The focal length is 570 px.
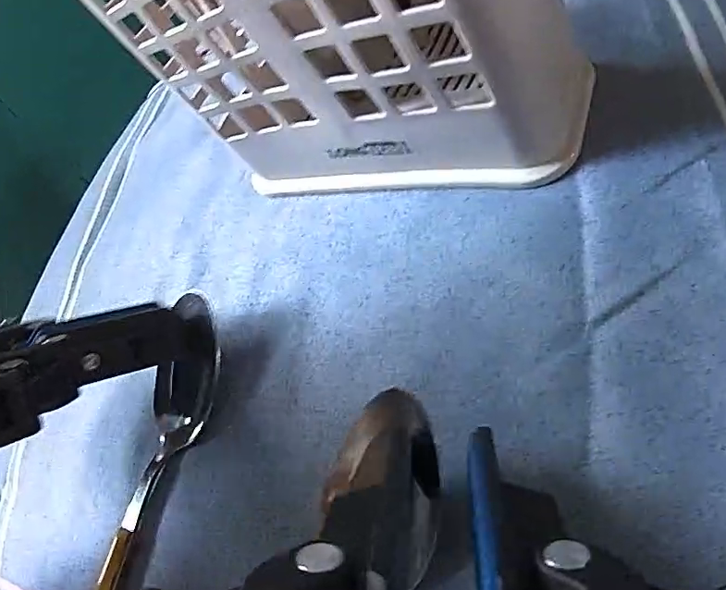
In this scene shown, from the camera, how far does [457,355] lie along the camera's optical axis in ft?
0.50

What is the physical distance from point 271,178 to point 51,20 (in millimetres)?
678

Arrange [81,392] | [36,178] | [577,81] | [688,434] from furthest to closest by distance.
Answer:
[36,178] > [81,392] > [577,81] > [688,434]

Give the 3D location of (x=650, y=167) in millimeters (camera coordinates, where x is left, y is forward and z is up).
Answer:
(-84, 150, 38)

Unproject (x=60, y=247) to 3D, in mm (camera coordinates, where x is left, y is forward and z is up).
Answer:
(193, 326, 30)

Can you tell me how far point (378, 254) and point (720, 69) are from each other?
0.438 feet

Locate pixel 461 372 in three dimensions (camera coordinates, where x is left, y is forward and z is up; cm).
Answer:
(-2.6, 14.9, -2.1)

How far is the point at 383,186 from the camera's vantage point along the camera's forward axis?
0.20 metres

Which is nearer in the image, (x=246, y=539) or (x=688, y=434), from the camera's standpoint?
(x=688, y=434)

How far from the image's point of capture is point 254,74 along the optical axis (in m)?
0.17

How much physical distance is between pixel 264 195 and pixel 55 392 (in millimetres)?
123

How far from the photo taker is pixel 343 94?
169 mm

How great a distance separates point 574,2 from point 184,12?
0.513 feet

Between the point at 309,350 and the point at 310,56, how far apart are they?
90 mm

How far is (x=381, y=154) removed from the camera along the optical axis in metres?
0.19

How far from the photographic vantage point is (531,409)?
5.28 inches

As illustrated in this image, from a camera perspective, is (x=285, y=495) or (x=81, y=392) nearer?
(x=285, y=495)

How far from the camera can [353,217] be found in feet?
0.66

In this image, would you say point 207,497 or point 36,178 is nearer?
point 207,497

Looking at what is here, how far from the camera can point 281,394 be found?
0.18 meters

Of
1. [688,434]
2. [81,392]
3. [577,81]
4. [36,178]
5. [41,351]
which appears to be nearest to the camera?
[688,434]

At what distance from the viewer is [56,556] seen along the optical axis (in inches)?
7.46

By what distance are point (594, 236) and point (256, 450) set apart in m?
0.12
